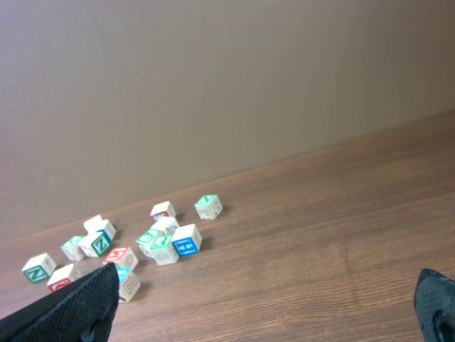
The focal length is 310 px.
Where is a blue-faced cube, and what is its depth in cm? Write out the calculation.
Location: (188, 240)
Opposite edges: (173, 245), (201, 235)
Apparent span = √((201 - 173)² + (245 - 235)²) = 30 px
Physical span ≈ 4.1 cm
Distance from the camera = focal length × physical span / apparent span = 310 × 4.1 / 30 = 42.4 cm
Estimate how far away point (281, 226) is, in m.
0.436
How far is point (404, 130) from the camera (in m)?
0.587
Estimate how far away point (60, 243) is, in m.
0.596
